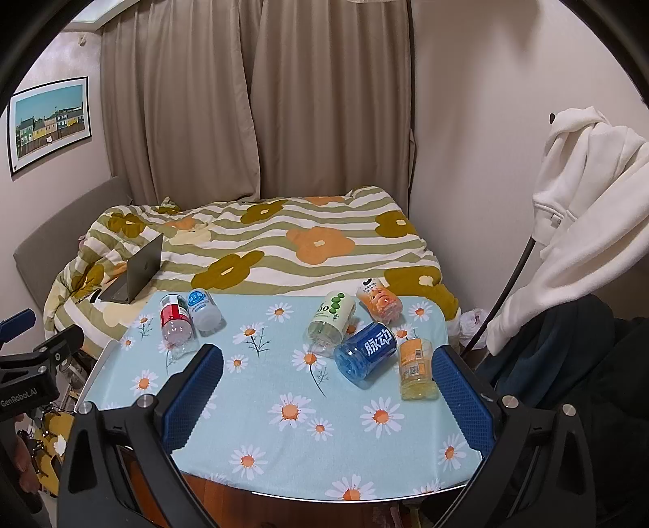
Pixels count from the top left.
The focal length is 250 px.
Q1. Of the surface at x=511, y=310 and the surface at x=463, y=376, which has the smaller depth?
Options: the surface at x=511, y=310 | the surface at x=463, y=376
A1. the surface at x=463, y=376

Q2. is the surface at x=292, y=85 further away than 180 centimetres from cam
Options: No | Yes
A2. No

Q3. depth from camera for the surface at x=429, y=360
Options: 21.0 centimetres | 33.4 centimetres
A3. 33.4 centimetres

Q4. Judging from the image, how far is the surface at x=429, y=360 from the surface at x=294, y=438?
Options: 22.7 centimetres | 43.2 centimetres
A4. 22.7 centimetres

